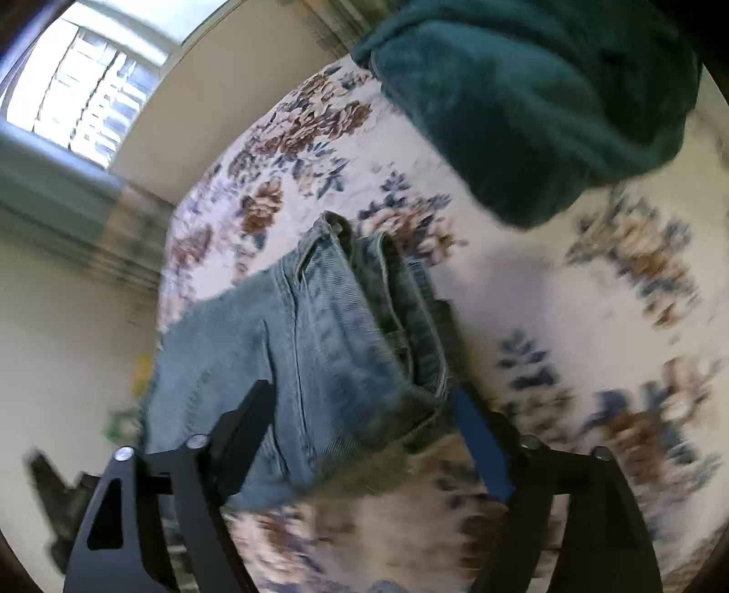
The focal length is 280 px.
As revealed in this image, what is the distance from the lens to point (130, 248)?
1.188 metres

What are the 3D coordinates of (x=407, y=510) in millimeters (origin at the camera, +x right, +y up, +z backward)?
(51, -231, -264)

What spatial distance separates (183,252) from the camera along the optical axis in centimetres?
79.2

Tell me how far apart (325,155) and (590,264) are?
503 mm

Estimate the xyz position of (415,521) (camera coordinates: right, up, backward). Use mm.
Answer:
(60, -242, -254)

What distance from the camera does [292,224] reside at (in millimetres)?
492

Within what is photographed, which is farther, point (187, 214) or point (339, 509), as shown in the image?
point (187, 214)

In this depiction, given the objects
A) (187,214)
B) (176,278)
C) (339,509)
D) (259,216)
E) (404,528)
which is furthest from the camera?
(187,214)

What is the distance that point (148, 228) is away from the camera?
3.818ft

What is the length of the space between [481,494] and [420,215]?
1.157 ft

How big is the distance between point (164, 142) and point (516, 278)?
4.810 ft

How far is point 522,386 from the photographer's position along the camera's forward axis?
0.252m

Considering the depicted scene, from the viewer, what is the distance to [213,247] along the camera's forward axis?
2.151 ft

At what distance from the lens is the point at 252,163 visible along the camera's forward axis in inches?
27.04

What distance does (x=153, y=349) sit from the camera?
4.941 ft

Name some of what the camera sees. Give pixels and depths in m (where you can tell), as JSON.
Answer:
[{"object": "bedspread", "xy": [569, 319], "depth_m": 0.242}, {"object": "dark green plush blanket", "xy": [524, 105]}, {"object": "window", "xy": [91, 91]}]

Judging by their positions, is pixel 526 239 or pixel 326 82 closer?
pixel 526 239

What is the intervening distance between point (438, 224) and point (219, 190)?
0.746 meters
